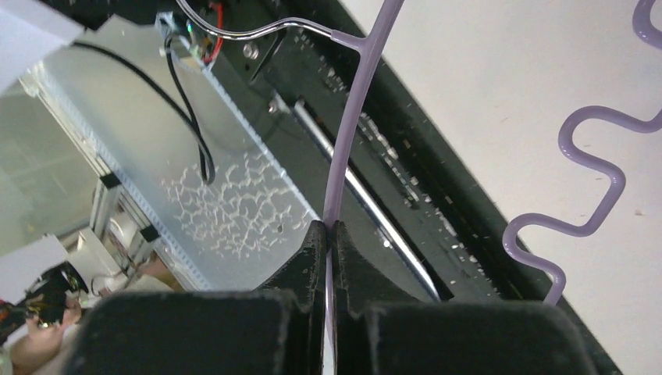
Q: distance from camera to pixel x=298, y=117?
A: Roughly 0.315 meters from the viewpoint.
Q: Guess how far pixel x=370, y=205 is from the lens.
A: 0.312 meters or so.
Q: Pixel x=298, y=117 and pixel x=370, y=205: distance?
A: Around 0.105 meters, point to point.
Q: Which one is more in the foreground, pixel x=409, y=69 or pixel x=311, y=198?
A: Pixel x=409, y=69, I think.
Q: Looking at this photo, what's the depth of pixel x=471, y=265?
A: 0.280 meters from the camera.
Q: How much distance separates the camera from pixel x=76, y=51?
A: The camera is 0.518 meters from pixel x=76, y=51.
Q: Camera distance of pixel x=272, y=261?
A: Depth: 0.444 meters.
